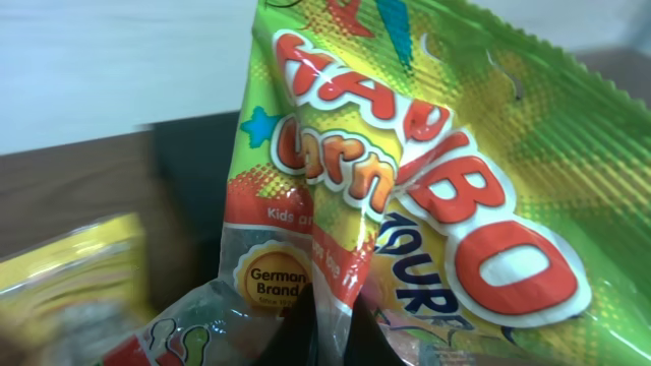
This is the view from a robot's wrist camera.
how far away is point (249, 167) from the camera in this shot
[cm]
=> The camera is 9.0 cm from point (249, 167).
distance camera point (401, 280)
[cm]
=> Estimated at 8.9 cm.
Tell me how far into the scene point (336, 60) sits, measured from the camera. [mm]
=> Roughly 90 mm.
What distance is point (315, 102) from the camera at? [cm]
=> Maybe 8.5 cm.
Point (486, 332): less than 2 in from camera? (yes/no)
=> no
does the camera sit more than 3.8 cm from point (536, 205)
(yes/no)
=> yes
